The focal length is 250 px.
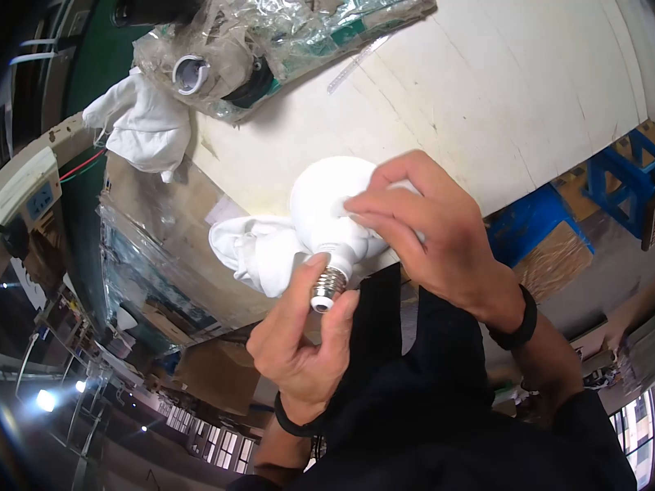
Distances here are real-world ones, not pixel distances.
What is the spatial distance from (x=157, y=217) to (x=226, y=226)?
0.583 ft

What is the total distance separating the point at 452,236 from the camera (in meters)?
0.143

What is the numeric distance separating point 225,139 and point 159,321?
2.119 feet

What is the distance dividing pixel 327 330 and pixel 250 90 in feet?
0.647

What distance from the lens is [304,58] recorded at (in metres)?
0.156

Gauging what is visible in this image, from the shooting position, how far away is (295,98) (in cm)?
19.7

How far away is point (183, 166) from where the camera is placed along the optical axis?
0.273 metres

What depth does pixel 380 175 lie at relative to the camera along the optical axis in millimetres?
177

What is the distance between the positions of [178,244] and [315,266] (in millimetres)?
326

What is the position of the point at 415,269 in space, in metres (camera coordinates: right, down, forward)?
(0.064, 0.017, 0.176)

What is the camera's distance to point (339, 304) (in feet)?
0.528

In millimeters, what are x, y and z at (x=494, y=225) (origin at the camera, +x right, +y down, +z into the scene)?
(442, -51, 559)

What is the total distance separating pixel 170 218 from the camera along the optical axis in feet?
1.114

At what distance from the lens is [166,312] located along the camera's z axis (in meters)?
0.563

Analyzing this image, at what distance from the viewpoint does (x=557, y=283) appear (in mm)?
498

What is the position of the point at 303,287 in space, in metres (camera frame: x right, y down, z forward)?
(-0.016, 0.028, 0.166)
